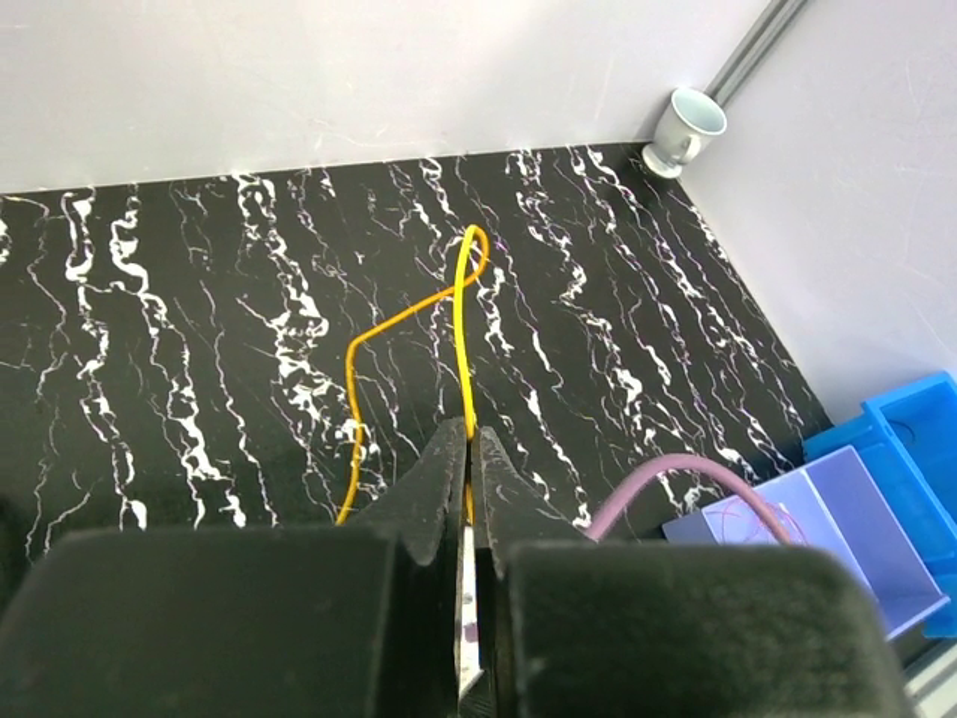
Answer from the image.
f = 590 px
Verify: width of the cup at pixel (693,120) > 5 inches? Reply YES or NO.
NO.
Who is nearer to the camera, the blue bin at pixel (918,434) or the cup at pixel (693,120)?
The blue bin.
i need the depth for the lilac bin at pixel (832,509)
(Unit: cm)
65.4 centimetres.
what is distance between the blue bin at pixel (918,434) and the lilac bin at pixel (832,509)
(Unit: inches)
6.2 inches.
